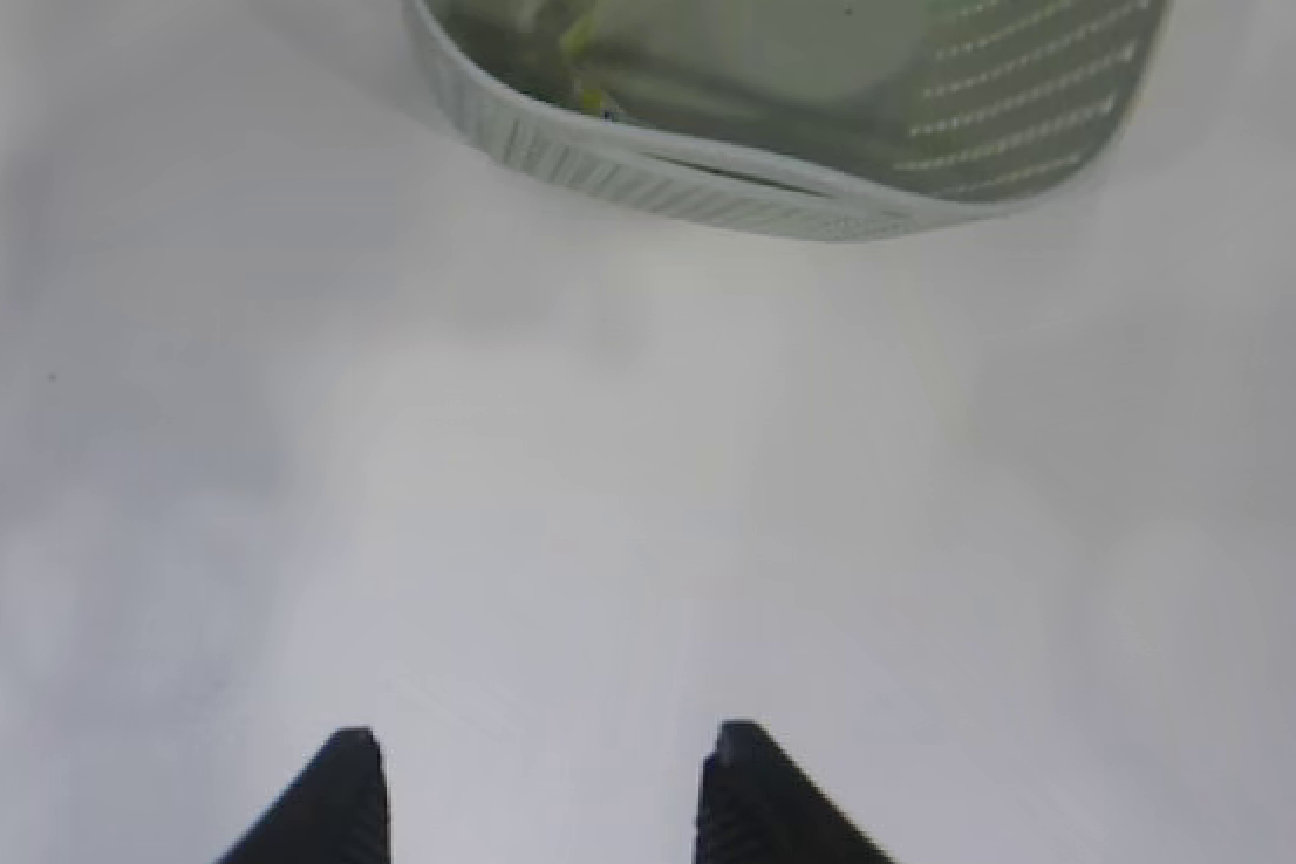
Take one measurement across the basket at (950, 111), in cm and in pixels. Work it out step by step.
Real size ≈ 14.4 cm
Edges: (453, 120), (1123, 120)
Apparent size = 1123 - 453 = 670 px
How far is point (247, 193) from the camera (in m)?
0.29
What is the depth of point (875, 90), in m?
0.32
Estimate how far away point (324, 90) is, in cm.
29.5
